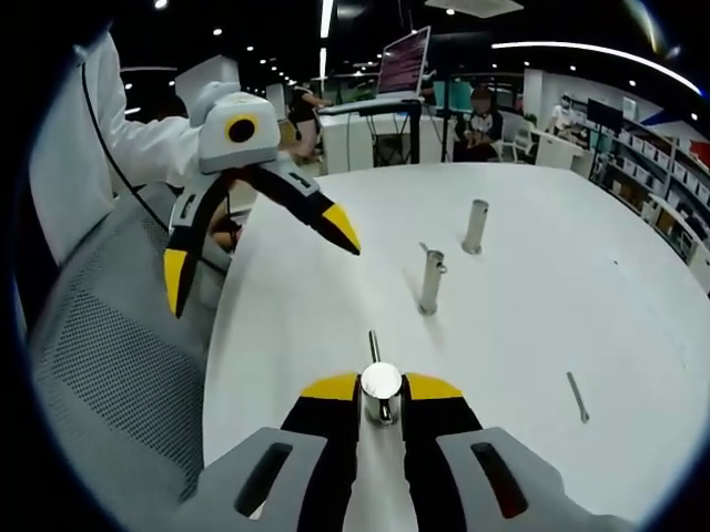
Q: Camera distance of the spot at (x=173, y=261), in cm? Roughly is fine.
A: 13
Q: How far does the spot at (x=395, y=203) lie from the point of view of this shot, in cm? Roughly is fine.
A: 38
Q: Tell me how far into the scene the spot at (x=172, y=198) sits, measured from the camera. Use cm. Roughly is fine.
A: 21
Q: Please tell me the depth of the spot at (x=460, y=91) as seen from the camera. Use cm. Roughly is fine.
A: 130
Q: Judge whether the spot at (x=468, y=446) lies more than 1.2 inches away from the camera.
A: yes
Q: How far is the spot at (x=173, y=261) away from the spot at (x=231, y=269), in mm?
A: 157
